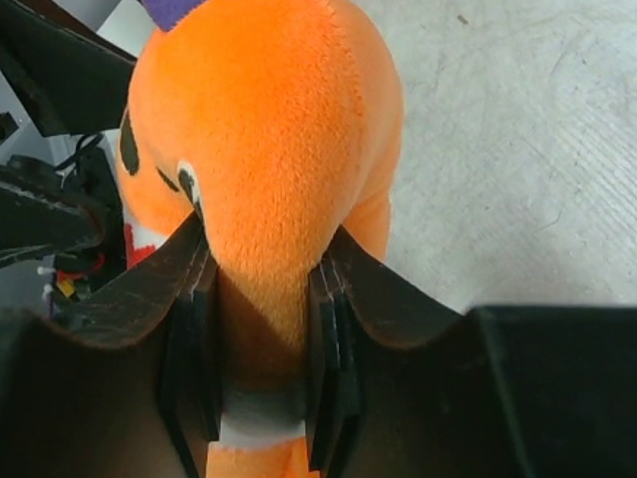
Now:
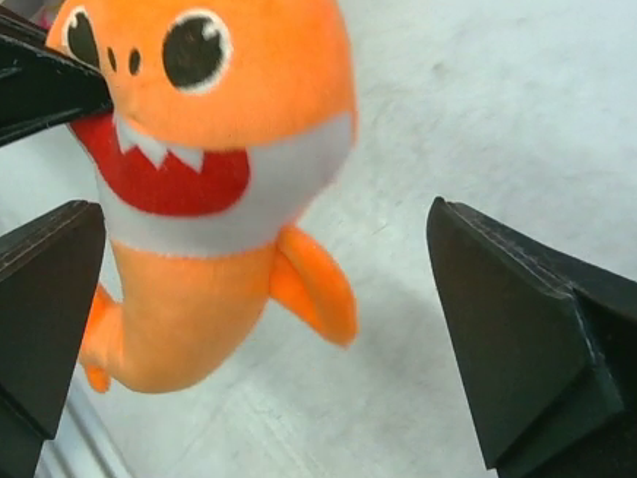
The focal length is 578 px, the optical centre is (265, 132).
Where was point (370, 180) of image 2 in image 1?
[539, 151]
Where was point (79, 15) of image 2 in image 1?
moved
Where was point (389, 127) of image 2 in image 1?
[579, 74]
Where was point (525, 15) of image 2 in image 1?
out of view
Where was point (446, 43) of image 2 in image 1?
out of view
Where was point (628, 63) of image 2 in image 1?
out of view
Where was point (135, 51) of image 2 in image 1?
moved
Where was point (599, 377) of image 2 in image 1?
on the gripper
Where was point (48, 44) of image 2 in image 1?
moved
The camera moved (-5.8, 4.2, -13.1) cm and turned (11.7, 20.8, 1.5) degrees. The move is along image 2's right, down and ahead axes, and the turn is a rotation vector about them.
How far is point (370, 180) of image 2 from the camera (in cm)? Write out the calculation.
Match in image 1: (539, 151)
Lens distortion: small
Without the rotation = (539, 151) rotated by (-11.7, -20.8, -1.5) degrees = (316, 261)
Disparity in y = 261 - 180 = 81 px
Pixels from centre = 261 - 132 = 129 px
Depth = (focal length × move down - pixels from centre × move ahead) / disparity = (578 × 4.2 - 129 × (-13.1)) / 81 = (2427.6 - (-1689.9)) / 81 = 4117.5 / 81 = 50.8 cm
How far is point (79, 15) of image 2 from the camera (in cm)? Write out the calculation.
Match in image 1: it moved, so can't triangulate
Depth ≈ 19.4 cm
